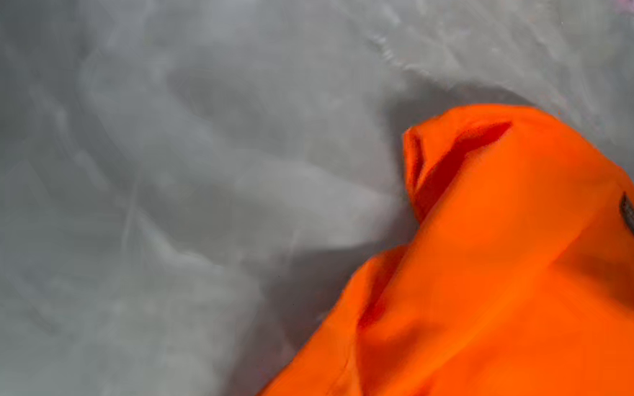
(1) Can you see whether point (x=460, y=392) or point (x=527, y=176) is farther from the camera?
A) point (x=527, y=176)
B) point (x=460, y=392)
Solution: A
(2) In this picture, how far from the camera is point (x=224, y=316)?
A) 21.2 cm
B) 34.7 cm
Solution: A
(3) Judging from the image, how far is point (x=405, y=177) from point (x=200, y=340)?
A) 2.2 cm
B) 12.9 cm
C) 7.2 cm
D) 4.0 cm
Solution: B
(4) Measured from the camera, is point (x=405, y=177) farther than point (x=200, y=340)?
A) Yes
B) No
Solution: A
